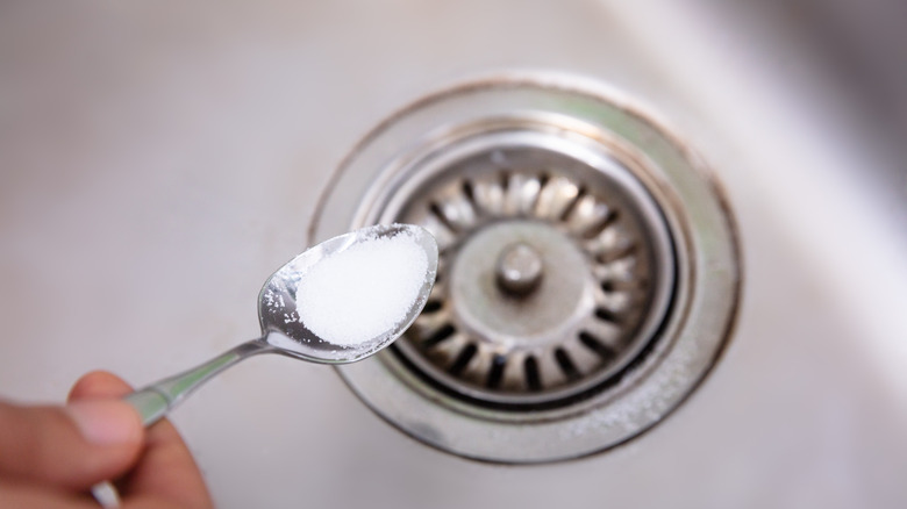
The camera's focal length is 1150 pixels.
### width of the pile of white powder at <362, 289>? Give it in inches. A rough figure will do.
1 inch

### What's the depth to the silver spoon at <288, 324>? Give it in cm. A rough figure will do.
28 centimetres

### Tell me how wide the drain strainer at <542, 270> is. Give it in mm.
112 millimetres

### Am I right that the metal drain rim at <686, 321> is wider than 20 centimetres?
no

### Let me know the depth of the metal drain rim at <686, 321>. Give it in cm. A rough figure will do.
30 centimetres

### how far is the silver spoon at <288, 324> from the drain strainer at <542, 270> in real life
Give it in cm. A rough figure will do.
8 centimetres

